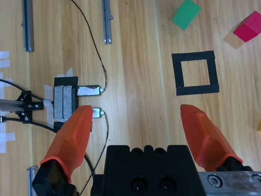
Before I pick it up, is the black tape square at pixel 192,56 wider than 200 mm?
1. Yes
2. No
2.
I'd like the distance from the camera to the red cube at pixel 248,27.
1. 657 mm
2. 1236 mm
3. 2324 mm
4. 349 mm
4.
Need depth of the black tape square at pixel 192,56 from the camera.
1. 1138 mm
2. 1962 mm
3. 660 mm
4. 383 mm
4.
